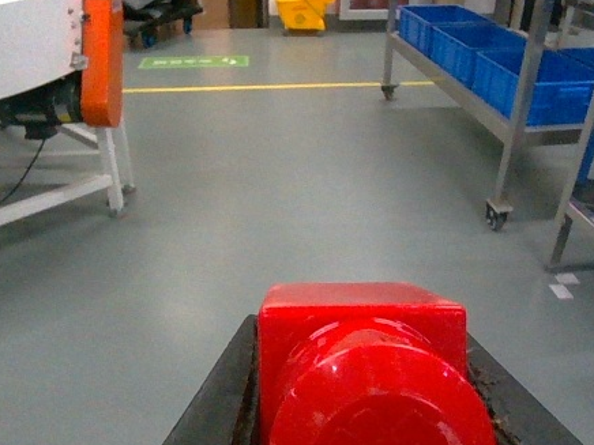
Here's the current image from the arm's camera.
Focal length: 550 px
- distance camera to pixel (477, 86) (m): 2.16
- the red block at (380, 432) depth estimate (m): 0.06
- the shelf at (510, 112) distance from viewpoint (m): 1.94
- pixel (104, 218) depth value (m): 2.10
